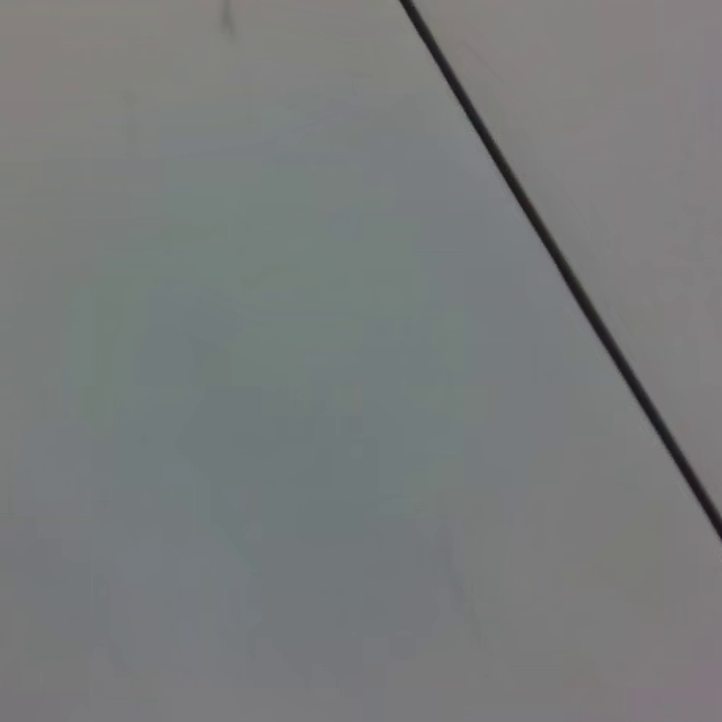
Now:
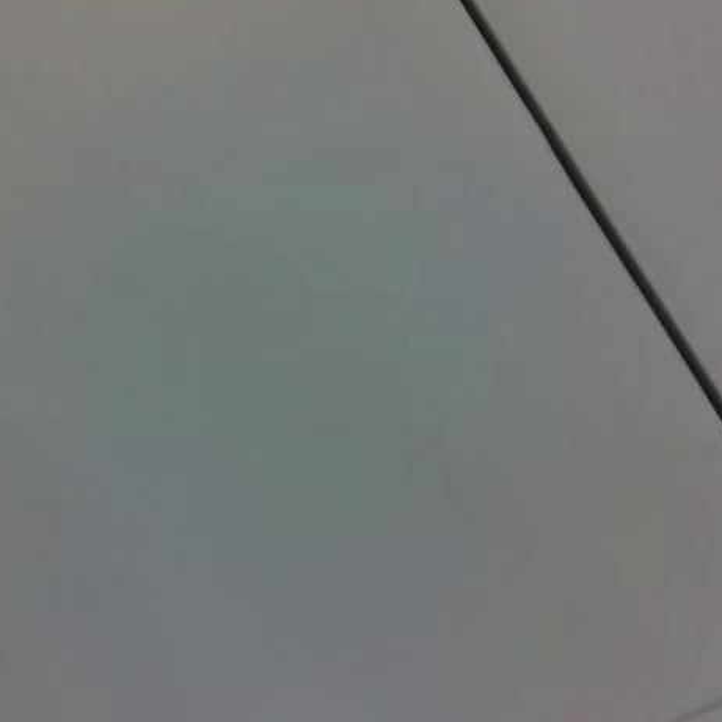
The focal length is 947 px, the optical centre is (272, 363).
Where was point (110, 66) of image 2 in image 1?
[143, 175]
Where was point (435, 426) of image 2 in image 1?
[444, 536]
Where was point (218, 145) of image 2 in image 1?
[243, 254]
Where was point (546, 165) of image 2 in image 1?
[558, 288]
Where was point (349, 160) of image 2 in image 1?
[367, 274]
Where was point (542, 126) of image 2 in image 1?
[554, 250]
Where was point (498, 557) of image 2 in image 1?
[502, 670]
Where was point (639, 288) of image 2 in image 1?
[646, 411]
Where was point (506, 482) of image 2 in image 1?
[511, 596]
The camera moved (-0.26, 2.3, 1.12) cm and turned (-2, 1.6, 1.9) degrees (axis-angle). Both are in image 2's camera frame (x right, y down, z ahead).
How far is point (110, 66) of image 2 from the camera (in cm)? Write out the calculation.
In image 1: (143, 175)
Lens distortion: small
With the camera's turn undone = (143, 175) rotated by (2, -1.6, -1.9) degrees = (108, 144)
Disparity in y = 144 − 66 = 78 px
Pixels from centre = 144 − 363 = -219 px
Depth = (focal length × move down − pixels from centre × move ahead) ÷ disparity = (947 × 2.3 − (-219) × 1.12) ÷ 78 = (2178.1 − (-245.28)) ÷ 78 = 2423.38 ÷ 78 = 31.1 cm
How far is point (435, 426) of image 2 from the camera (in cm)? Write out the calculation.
In image 1: (444, 536)
Lens distortion: small
With the camera's turn undone = (444, 536) rotated by (2, -1.6, -1.9) degrees = (421, 496)
Disparity in y = 496 − 426 = 70 px
Pixels from centre = 496 − 363 = 133 px
Depth = (focal length × move down − pixels from centre × move ahead) ÷ disparity = (947 × 2.3 − 133 × 1.12) ÷ 70 = (2178.1 − 148.96) ÷ 70 = 2029.14 ÷ 70 = 29.0 cm
